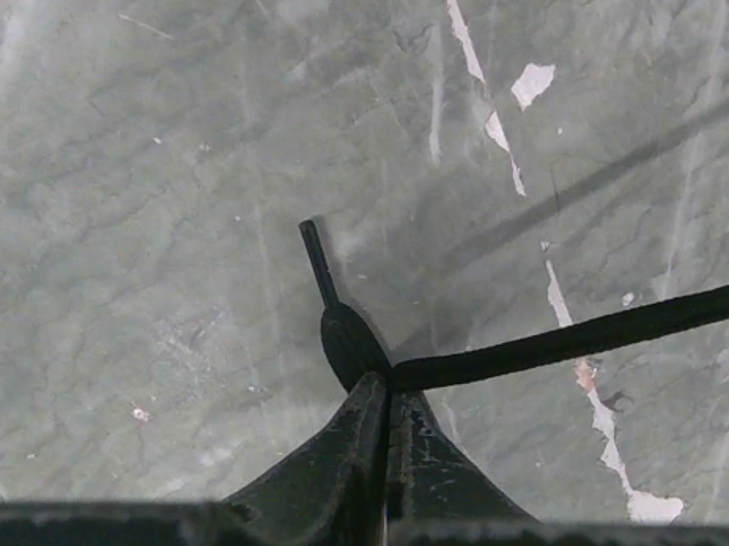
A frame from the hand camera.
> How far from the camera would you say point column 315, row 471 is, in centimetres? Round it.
Its depth is about 9 centimetres.
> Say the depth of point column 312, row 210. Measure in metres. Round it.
Around 0.13 metres.
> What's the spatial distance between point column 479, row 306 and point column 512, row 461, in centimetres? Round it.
Looks like 5 centimetres.
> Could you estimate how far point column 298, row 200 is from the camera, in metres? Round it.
It's about 0.13 metres away.
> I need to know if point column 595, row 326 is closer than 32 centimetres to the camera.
yep
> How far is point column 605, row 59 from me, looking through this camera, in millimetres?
I'd estimate 125 millimetres.
